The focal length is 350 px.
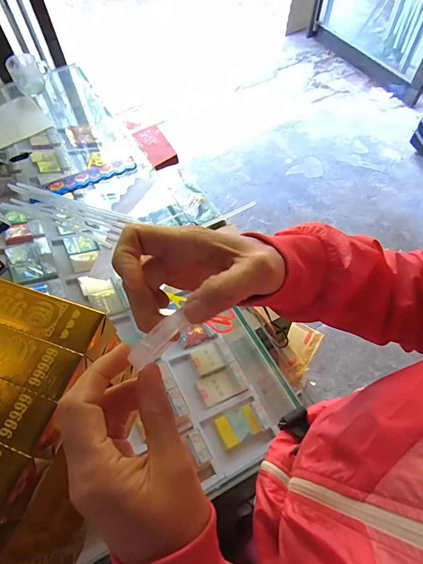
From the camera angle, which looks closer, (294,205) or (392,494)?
(392,494)

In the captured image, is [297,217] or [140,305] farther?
[297,217]

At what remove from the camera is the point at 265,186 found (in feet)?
5.858

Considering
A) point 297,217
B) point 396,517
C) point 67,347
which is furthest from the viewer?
point 297,217

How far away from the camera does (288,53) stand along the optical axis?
2267 millimetres

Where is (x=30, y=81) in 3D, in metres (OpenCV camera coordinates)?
(-0.486, -0.538, 0.882)

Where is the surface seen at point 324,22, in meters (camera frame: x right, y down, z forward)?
(0.731, -1.688, 2.219)

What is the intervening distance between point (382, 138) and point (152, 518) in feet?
7.290

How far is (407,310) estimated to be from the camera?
33.3 centimetres

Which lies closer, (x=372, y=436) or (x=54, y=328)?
(x=372, y=436)

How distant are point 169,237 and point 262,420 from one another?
1.865ft

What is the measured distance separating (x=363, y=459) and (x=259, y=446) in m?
0.470

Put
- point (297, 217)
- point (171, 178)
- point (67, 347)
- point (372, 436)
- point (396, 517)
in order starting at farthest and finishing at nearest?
point (297, 217) > point (171, 178) > point (67, 347) > point (372, 436) > point (396, 517)

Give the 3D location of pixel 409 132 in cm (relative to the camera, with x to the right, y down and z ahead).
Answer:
(110.8, -84.1, 196.2)

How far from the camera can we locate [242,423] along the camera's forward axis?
68.8 cm

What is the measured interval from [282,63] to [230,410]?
2.364 metres

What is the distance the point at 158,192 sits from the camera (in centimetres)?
100.1

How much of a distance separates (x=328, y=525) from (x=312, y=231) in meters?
0.215

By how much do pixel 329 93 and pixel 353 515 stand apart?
7.774 ft

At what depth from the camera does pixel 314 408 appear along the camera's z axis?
0.455m

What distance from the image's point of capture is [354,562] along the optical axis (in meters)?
0.208

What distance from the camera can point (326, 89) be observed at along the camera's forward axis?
7.009 ft

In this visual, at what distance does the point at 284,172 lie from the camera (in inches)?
70.53
